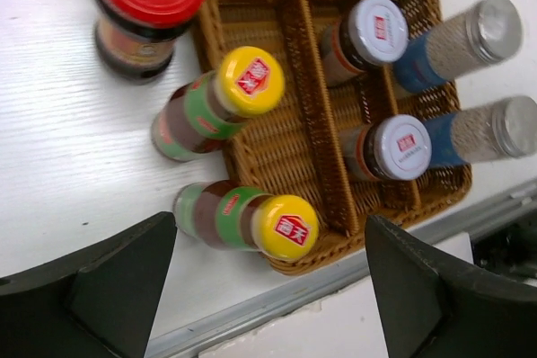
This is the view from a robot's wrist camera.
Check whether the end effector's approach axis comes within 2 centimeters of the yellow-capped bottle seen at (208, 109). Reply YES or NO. NO
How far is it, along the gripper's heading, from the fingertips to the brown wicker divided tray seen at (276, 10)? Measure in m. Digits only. 0.301
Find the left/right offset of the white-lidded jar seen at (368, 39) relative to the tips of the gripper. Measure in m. right: 0.082
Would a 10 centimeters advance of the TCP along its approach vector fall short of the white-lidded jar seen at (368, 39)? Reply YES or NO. YES
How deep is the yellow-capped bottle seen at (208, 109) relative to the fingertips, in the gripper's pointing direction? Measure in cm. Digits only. 7.0
